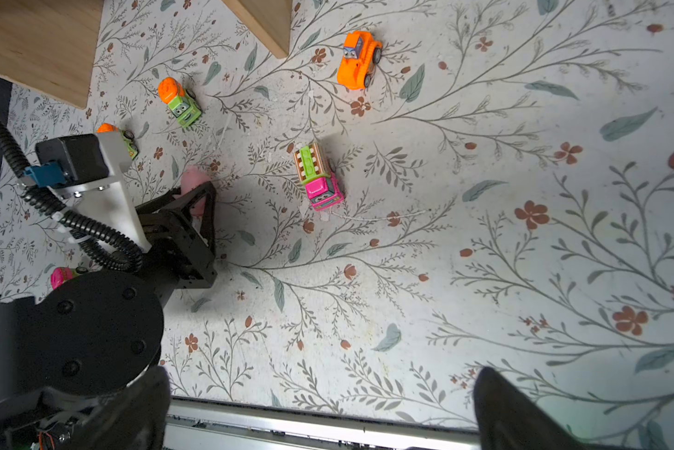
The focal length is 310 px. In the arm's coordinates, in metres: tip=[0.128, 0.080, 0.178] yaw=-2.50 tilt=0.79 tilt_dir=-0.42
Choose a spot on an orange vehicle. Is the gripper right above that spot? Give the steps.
Orange vehicle: at (361, 57)
Going straight down, the gripper lands at: (416, 315)
Error right in the image ≈ -0.029 m
Error up in the image ≈ 0.204 m
Image right, in the arm's axes = (cos(yaw), sin(yaw)) = (cos(-2.50), sin(-2.50)) = (-0.801, -0.598)
Image up, in the arm's axes = (-sin(yaw), cos(yaw)) = (0.598, -0.801)
Move = error right · image right + error up · image up = -0.029 · (-0.801, -0.598) + 0.204 · (0.598, -0.801) = (0.145, -0.146) m
New position = tip + move = (0.128, 0.080) + (0.145, -0.146) = (0.273, -0.066) m
Length of the move = √(0.145² + (-0.146)²) = 0.206 m
Lined up (within 0.02 m)? 0.206 ≥ 0.02, so no
